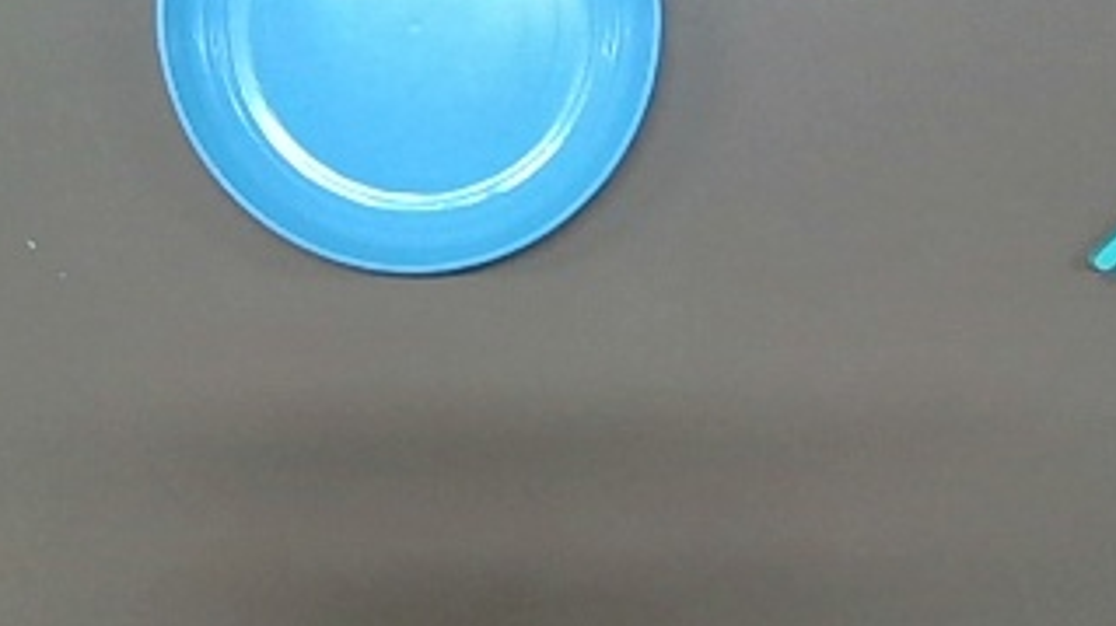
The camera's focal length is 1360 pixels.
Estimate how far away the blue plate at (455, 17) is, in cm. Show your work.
Physical size ≈ 19.5 cm
Edges: (162, 17), (659, 17)
Size in pixels = 659 - 162 = 497 px
Distance = focal length * physical size / size in pixels = 1360 * 19.5 / 497 = 53.4 cm
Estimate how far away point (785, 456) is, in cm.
58.0
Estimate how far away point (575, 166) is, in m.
0.548
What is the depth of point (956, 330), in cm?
57.2
